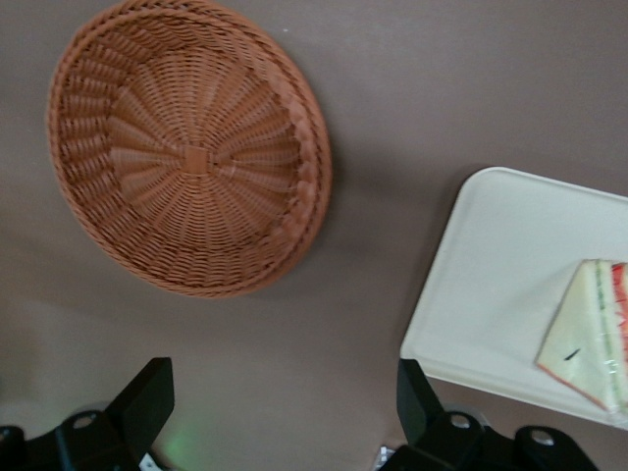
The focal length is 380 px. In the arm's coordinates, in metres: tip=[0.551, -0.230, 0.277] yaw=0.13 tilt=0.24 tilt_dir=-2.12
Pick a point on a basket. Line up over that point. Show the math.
Basket: at (188, 141)
Spot straight below the gripper: (342, 201)
Gap right in the image ≈ -0.165 m
Gap up in the image ≈ 0.064 m
Image right, in the arm's axes = (cos(yaw), sin(yaw)) = (cos(0.13), sin(0.13)) = (0.992, 0.130)
Image up, in the arm's axes = (-sin(yaw), cos(yaw)) = (-0.130, 0.992)
Move = gap right · image right + gap up · image up = -0.165 · (0.992, 0.130) + 0.064 · (-0.130, 0.992) = (-0.172, 0.042) m
Goal = tip + move = (0.551, -0.230) + (-0.172, 0.042) = (0.379, -0.188) m
Length of the move = √((-0.172)² + 0.042²) = 0.177 m
Lined up already (within 0.02 m)? 0.177 ≥ 0.02, so no
